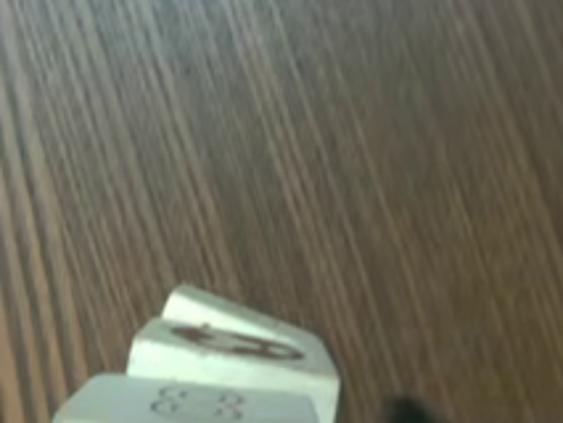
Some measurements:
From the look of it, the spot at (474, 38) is 0.19 m from the camera.
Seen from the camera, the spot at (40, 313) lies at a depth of 0.18 m.
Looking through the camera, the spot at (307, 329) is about 0.18 m away.
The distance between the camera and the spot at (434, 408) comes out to 0.18 m.
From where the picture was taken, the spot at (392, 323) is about 0.18 m away.
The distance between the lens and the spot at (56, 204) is 0.18 m.
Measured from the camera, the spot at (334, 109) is 0.19 m away.
